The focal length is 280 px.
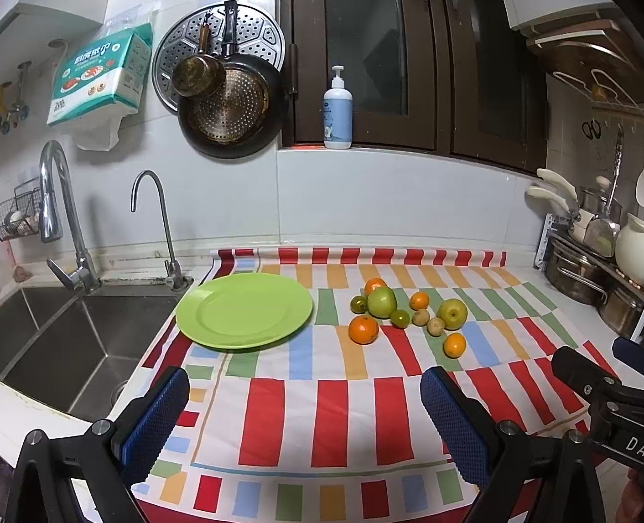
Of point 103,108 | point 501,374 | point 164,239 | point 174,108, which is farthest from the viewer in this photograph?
point 164,239

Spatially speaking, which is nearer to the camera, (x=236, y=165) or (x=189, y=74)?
(x=189, y=74)

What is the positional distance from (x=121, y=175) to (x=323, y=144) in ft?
1.601

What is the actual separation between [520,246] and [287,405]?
0.737 m

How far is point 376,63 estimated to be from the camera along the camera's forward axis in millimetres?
537

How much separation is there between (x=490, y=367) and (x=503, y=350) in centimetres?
5.6

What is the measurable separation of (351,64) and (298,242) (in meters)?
0.449

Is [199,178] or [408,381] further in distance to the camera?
[199,178]

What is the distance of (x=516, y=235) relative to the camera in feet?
2.093

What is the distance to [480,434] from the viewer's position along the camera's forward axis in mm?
60

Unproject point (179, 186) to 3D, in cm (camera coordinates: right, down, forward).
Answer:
(-31.4, -17.5, 55.8)

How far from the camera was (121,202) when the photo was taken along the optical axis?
555 mm

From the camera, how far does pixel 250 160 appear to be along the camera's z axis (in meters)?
0.548

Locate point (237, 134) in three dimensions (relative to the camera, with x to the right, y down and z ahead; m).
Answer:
(-0.158, -0.250, 0.486)

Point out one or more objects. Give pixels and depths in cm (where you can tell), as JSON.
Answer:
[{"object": "empty green plate", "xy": [244, 315], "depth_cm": 42.8}, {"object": "steel sink", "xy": [57, 334]}, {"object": "soap bottle", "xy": [338, 111], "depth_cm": 52.0}, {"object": "striped cloth", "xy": [331, 407], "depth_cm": 27.7}, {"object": "green apple", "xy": [382, 301], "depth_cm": 41.9}, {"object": "yellow-green apple", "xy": [453, 314], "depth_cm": 39.5}]

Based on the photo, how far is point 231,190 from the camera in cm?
57.1

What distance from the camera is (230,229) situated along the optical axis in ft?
1.992

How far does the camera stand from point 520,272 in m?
0.616
